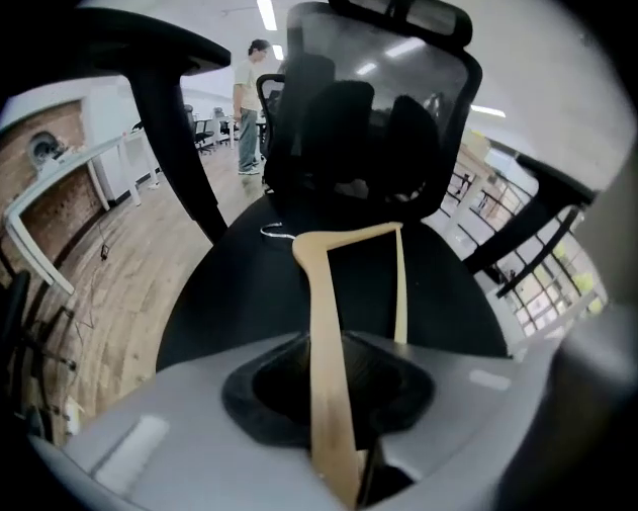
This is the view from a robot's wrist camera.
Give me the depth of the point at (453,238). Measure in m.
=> ~1.076 meters
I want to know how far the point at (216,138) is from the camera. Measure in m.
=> ~2.941 meters
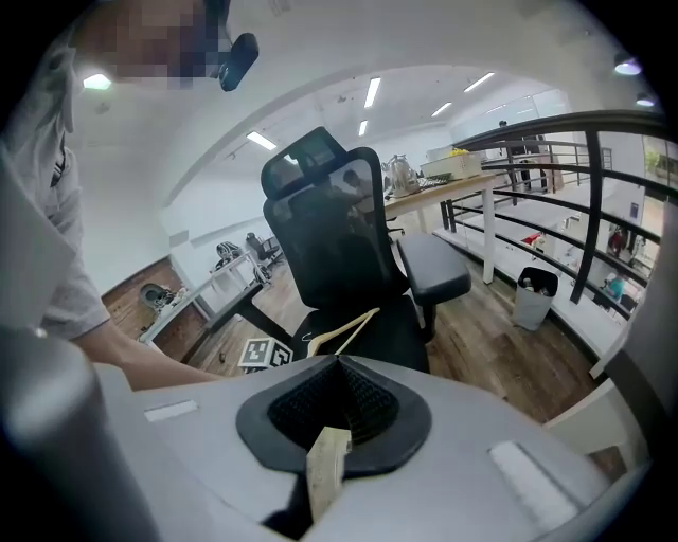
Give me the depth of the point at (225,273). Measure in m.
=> ~2.778 meters
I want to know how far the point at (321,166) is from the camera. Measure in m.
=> ~0.506 meters
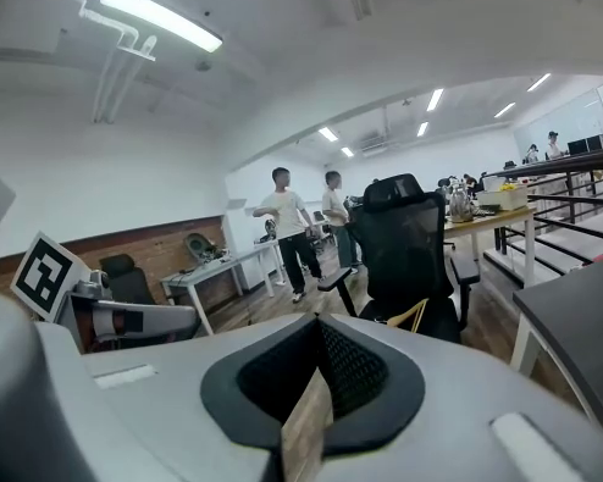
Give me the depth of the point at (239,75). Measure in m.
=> ~2.034 meters
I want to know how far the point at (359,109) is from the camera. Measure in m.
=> ~1.803 meters
